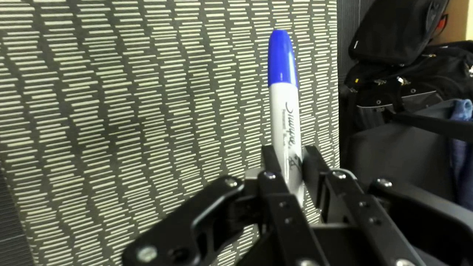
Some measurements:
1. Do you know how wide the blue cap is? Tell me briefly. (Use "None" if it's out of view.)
0.019 meters wide.
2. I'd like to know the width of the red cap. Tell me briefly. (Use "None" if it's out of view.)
None
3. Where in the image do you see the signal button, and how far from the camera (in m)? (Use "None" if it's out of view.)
None
